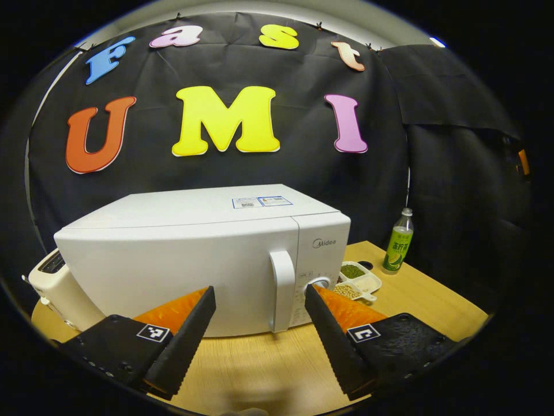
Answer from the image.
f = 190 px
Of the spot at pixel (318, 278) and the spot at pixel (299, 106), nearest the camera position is the spot at pixel (318, 278).
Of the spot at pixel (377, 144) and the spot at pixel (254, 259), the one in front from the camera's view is the spot at pixel (254, 259).
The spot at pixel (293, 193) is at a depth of thirty-two centimetres.
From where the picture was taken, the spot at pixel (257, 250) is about eighteen centimetres away.
